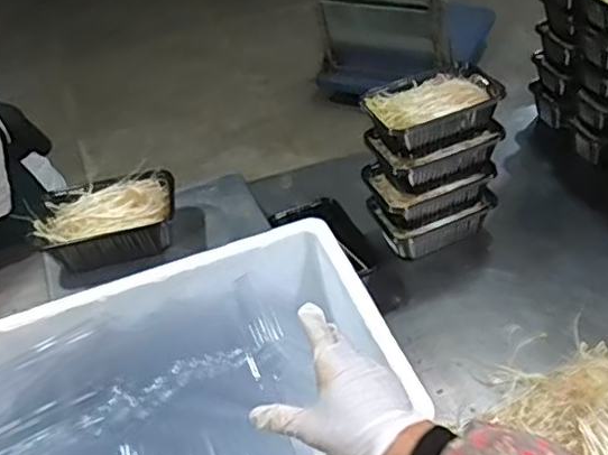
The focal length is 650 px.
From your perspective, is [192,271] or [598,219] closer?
[192,271]

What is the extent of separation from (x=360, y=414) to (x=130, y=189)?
1.731 ft

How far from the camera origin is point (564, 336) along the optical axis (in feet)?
2.781

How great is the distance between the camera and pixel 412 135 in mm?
870

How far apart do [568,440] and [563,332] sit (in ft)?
0.732

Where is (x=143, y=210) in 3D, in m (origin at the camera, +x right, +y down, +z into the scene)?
(-0.208, -0.023, 0.884)

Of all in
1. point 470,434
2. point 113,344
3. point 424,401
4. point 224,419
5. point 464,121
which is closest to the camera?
point 470,434

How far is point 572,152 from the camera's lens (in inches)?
45.02

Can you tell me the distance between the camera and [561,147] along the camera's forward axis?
116.5cm

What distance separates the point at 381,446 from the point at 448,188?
53.3 centimetres

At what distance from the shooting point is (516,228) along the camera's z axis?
3.385 feet

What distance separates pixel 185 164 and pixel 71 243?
1.894m

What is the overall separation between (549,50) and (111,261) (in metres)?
0.811

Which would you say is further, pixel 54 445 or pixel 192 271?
pixel 192 271

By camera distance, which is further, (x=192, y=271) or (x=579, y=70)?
(x=579, y=70)

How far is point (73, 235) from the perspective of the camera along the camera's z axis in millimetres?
881

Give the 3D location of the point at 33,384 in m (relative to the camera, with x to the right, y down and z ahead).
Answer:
(-0.286, 0.168, 0.735)

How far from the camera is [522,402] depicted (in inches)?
30.10

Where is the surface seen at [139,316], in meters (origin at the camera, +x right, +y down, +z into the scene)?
(-0.181, 0.100, 0.756)

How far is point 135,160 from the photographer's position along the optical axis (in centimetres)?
275.9

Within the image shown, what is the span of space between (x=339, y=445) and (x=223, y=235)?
1.548 ft

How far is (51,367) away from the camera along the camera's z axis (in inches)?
29.12

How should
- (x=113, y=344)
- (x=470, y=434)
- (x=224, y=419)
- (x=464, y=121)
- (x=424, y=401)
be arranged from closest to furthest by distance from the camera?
1. (x=470, y=434)
2. (x=424, y=401)
3. (x=224, y=419)
4. (x=113, y=344)
5. (x=464, y=121)
